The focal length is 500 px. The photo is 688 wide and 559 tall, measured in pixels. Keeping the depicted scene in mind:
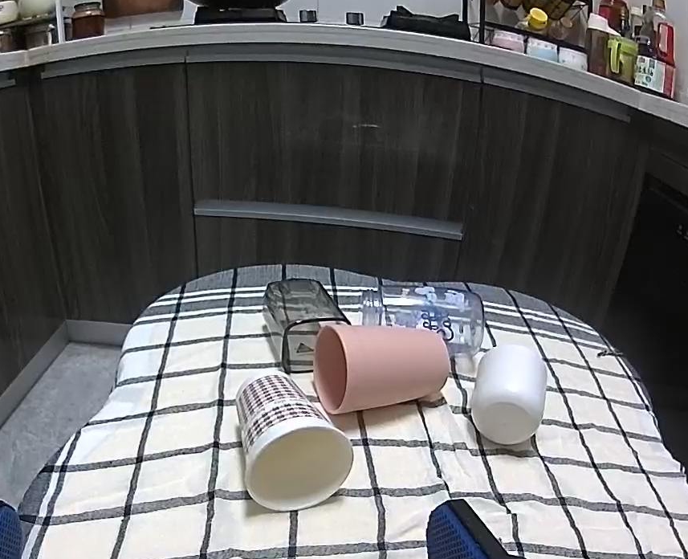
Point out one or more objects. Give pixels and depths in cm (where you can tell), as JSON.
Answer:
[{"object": "patterned paper cup", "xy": [291, 443], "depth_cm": 29.1}, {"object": "pink cup", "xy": [379, 365], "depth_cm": 38.7}, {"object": "clear printed glass", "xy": [427, 317]}, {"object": "floor", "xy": [22, 430], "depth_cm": 89.8}, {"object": "white cup", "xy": [509, 393], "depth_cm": 37.5}, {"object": "dark clear cup", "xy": [295, 324]}]

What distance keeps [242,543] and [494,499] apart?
0.193 meters

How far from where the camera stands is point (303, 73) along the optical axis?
914 millimetres

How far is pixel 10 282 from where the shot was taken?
0.904 m

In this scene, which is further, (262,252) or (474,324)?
(262,252)

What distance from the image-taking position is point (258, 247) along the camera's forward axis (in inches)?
42.49

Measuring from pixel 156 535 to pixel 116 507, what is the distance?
1.52 inches

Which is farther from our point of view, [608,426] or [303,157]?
[303,157]

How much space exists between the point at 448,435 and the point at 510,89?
0.772 m

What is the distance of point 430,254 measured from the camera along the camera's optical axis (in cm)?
107.4

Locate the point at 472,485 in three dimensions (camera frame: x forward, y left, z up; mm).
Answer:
(351, -106, -152)

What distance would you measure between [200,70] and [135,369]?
706mm

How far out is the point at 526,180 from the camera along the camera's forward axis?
0.996 meters

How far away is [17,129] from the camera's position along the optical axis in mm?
872

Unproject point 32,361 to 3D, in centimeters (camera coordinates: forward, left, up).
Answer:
(100.5, 74.3, -17.9)

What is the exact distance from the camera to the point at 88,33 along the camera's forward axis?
1.210 metres

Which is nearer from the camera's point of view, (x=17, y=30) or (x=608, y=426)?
(x=608, y=426)

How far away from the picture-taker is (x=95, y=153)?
0.976 m
